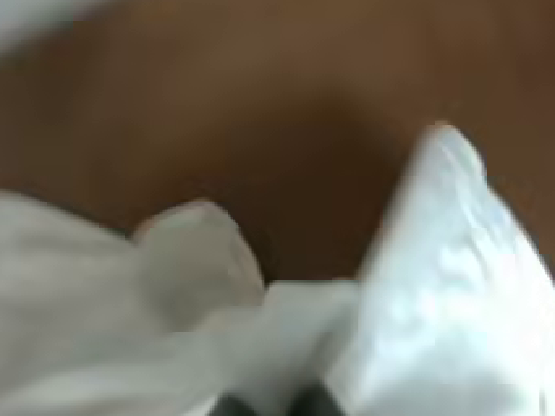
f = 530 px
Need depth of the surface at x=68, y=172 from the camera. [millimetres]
333 millimetres

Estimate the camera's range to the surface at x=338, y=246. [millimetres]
278 millimetres

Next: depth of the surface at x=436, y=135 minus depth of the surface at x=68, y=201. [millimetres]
-59 millimetres

